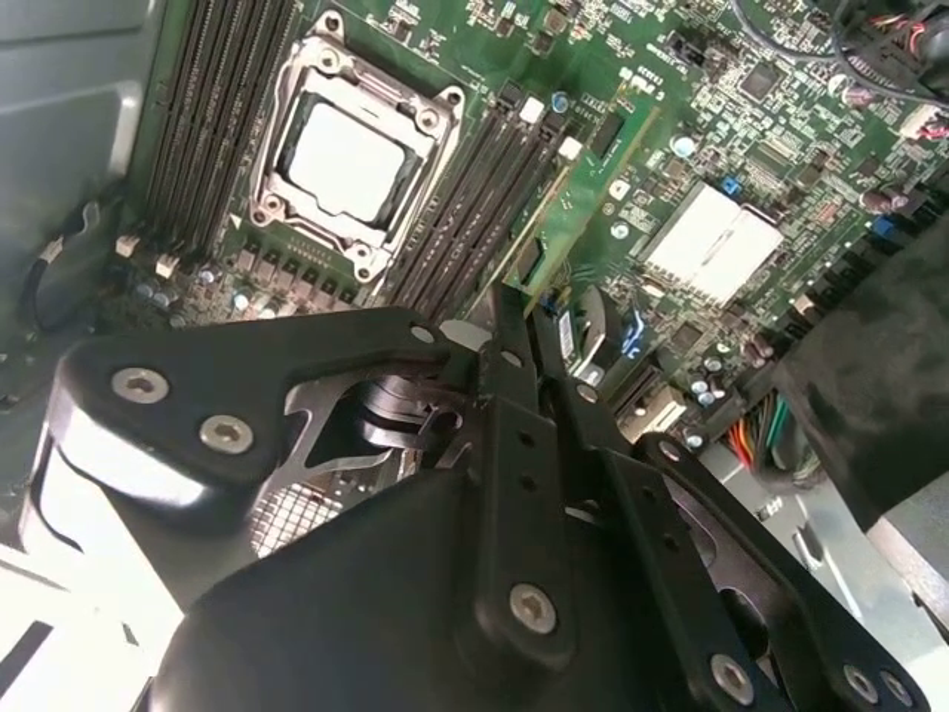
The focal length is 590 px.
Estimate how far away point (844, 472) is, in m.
0.212
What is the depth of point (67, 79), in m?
0.209
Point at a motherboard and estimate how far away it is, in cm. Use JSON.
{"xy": [684, 189], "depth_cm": 25.6}
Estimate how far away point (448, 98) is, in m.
0.246
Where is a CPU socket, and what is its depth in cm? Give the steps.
Position in the image: (358, 149)
Edge pixels: (302, 233), (387, 75)
Size in the image = √((387 - 302)² + (233 - 75)²) = 179 px
Actual size ≈ 8.3 cm
Depth = focal length · actual size / size in the image = 590 · 8.3 / 179 = 27.4 cm
